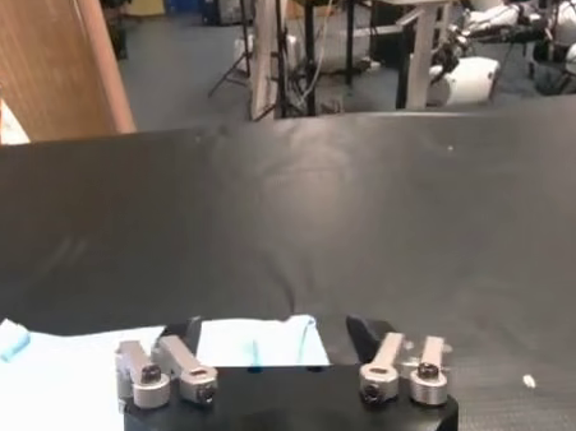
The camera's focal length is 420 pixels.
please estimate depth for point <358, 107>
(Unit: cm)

280.4

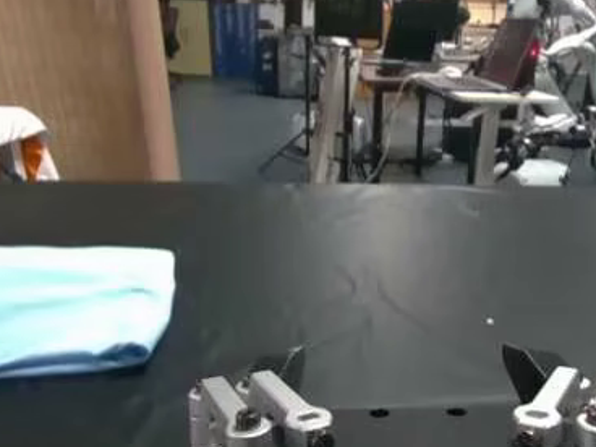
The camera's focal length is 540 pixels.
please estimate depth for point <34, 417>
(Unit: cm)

37.2

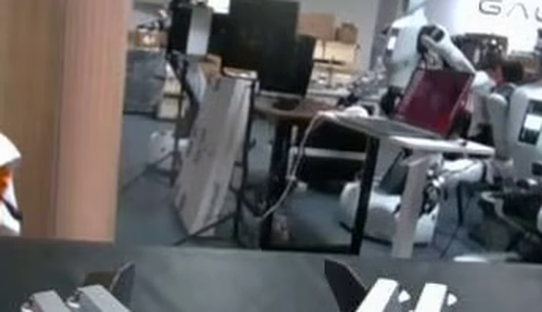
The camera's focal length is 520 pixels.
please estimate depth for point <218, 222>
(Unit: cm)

264.2

